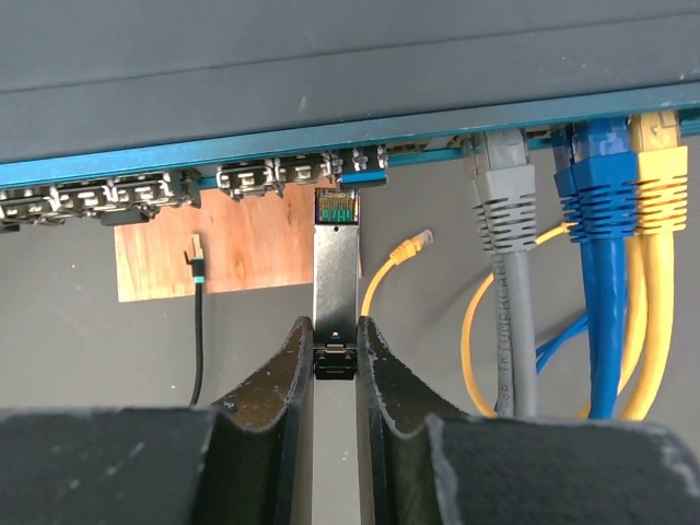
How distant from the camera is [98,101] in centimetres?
9.7

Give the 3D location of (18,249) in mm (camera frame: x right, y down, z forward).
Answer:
(-315, -15, 402)

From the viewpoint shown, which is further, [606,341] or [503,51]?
[606,341]

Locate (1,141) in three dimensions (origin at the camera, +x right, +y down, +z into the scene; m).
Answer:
(-0.079, -0.028, 0.097)

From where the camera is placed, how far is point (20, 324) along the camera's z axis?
39.9cm

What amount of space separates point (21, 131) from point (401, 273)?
32.0cm

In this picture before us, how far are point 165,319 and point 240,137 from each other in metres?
0.339

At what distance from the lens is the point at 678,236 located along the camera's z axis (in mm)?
385

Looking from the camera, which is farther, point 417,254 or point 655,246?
point 417,254

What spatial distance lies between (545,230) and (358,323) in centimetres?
31.5

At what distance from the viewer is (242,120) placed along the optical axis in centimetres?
9.8

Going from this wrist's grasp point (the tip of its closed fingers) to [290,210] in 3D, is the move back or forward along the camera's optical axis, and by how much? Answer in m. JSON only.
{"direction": "forward", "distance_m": 0.238}

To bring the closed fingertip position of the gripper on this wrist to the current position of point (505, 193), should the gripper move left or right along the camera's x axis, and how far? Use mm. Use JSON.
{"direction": "right", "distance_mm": 44}

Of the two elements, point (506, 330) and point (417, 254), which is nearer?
point (506, 330)

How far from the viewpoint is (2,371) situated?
397 mm

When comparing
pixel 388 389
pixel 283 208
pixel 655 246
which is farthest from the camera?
pixel 283 208

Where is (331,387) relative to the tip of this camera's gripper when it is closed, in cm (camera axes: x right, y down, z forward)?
(-1.3, 9.0, 24.0)

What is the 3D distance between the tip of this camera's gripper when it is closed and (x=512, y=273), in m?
0.060

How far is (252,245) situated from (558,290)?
28.0 centimetres

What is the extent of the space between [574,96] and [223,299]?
344mm

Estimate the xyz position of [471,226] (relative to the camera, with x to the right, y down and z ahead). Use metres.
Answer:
(0.111, -0.036, 0.390)

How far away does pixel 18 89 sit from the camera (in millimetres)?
97

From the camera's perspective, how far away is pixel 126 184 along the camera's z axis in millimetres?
105

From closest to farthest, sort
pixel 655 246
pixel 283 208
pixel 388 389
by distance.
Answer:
pixel 388 389, pixel 655 246, pixel 283 208

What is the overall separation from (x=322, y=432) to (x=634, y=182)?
338mm

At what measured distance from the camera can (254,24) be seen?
98mm

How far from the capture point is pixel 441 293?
15.30 inches
